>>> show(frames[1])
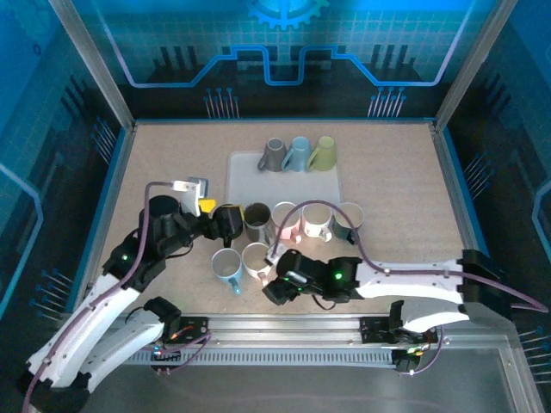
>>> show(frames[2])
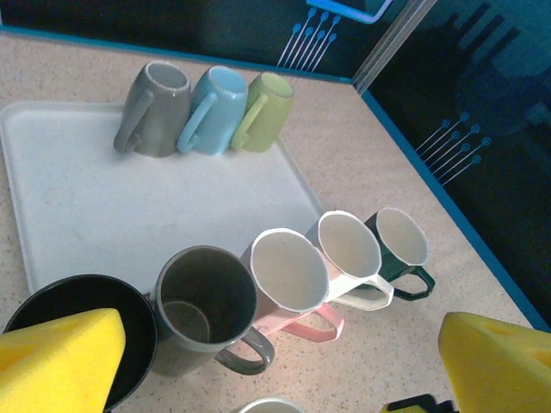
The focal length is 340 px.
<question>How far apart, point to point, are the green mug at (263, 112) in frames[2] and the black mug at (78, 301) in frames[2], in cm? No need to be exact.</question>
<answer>34 centimeters</answer>
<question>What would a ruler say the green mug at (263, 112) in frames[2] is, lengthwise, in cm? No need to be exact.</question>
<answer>12 centimeters</answer>
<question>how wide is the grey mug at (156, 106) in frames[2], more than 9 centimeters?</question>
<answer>no</answer>
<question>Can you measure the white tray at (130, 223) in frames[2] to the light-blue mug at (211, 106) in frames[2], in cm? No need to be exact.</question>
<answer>18 centimeters</answer>
